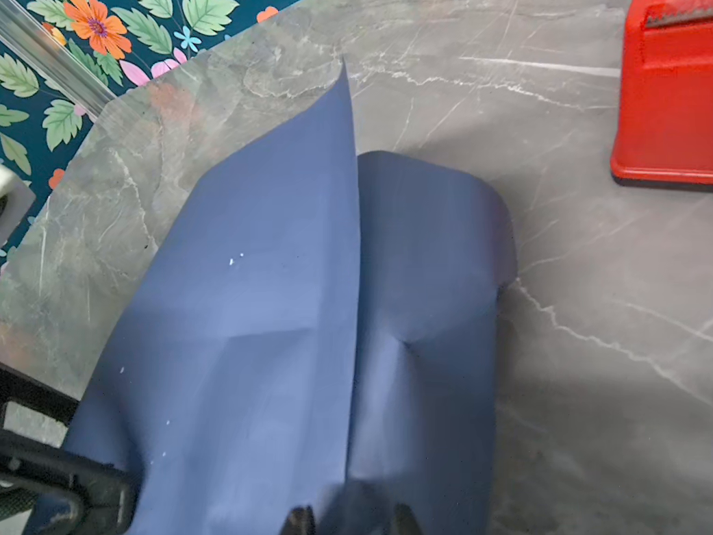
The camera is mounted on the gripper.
Give me the depth of point <257, 265>.
(A) 9cm (B) 14cm
-> B
what depth is the table located at <657, 402> at
(A) 22cm (B) 14cm (C) 34cm (D) 51cm
-> B
Say how far the paper located at <263, 333> is from the table located at <657, 402>.
(A) 19cm (B) 12cm
-> B
Is it the paper located at <263, 333> or point <314, 72> that's closer to the camera?
(A) point <314, 72> (B) the paper located at <263, 333>
-> B
